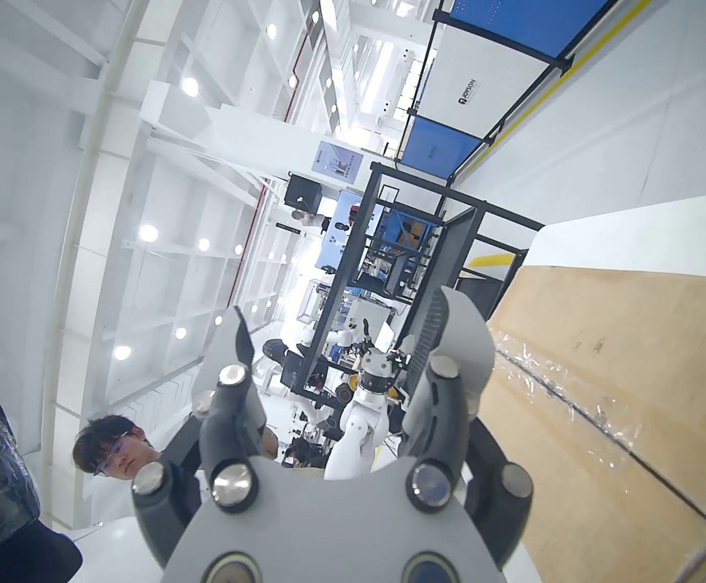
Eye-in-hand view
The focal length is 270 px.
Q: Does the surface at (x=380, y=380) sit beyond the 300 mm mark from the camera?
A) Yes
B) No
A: A) Yes
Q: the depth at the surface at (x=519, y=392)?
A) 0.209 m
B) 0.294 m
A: B) 0.294 m
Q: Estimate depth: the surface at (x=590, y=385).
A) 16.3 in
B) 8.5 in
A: B) 8.5 in
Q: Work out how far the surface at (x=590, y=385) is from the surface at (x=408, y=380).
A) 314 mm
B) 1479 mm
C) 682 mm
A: C) 682 mm
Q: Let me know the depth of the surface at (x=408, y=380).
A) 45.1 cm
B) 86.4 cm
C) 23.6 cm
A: B) 86.4 cm
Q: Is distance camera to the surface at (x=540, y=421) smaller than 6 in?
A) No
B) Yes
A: A) No
